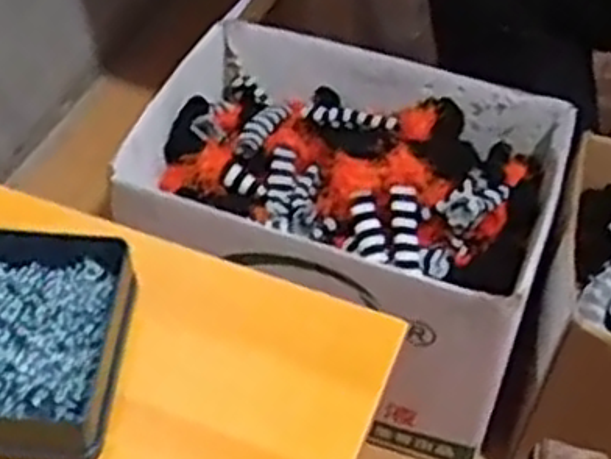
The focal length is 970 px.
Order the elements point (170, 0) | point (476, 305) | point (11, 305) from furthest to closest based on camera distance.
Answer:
point (170, 0) > point (476, 305) > point (11, 305)

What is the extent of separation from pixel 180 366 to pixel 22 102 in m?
0.819

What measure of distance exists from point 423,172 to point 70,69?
24.01 inches

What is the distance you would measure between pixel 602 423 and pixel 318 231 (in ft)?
0.981

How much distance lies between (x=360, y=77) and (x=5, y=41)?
426mm

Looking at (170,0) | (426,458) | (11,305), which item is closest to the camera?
(11,305)

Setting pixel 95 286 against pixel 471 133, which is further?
pixel 471 133

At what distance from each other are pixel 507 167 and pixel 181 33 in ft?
3.147

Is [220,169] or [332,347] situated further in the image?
[220,169]

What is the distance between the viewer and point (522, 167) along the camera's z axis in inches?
37.35

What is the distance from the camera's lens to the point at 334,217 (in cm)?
89.8

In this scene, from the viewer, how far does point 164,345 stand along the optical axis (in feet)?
1.500

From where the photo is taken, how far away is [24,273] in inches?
18.64

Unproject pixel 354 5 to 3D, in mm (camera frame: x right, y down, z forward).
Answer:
(60, -276, 1189)

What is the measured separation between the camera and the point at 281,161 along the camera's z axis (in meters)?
0.980

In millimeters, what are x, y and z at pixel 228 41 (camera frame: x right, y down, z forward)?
(-85, -206, 1052)

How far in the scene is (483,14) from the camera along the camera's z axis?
928mm

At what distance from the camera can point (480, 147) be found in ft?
3.327

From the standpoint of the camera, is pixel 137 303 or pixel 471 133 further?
pixel 471 133

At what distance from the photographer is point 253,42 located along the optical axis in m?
1.046

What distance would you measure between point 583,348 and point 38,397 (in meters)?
0.528

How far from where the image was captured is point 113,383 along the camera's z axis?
0.437 metres

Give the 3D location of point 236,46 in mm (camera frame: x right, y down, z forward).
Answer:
(-76, -201, 1055)
